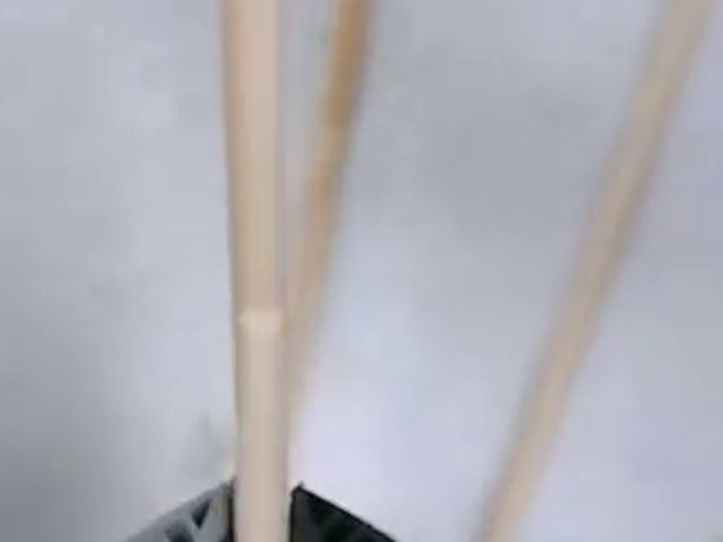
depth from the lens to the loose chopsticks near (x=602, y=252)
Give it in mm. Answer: I'd estimate 205 millimeters.
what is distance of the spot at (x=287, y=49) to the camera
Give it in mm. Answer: I'd say 188 millimeters.
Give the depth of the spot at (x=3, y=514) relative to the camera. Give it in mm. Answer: 225 millimeters or so.
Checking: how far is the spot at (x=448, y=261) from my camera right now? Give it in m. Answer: Looks like 0.204 meters.
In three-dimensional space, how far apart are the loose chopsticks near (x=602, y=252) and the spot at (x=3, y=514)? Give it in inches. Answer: My estimate is 5.8 inches.
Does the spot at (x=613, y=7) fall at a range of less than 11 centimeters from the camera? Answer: No.
